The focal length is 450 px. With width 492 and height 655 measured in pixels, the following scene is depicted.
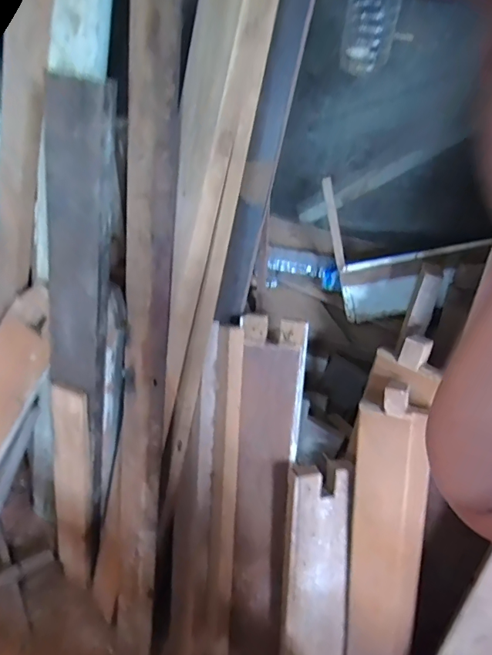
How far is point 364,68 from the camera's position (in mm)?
813

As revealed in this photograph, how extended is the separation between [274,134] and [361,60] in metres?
0.196

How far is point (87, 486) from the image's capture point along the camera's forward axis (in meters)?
1.070

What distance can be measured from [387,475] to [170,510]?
47.1cm

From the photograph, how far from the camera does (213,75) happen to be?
0.710 meters

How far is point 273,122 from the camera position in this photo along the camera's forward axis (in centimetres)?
84.9

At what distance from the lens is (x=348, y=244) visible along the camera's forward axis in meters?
1.142

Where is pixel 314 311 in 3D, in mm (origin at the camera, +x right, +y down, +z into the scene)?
(179, -41, 1177)

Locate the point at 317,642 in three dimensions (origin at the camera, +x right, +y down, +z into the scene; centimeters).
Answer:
(15.7, 69.5, 99.1)

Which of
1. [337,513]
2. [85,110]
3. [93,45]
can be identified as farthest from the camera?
[337,513]

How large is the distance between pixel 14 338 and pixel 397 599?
3.308 ft

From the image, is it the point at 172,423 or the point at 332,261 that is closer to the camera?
the point at 172,423

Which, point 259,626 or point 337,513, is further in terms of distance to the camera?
point 259,626

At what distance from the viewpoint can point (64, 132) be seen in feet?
2.365

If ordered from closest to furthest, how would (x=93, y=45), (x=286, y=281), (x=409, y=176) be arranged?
1. (x=93, y=45)
2. (x=409, y=176)
3. (x=286, y=281)

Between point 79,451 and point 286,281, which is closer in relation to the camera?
point 79,451

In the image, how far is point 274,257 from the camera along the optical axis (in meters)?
1.137

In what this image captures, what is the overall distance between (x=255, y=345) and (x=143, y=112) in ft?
1.588

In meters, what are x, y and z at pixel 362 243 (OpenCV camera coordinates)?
(0.297, -0.215, 1.142)

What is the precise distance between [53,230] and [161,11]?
40.4 cm

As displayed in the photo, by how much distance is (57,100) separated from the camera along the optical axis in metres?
0.715

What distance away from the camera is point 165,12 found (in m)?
0.712

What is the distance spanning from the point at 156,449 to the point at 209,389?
0.539 ft
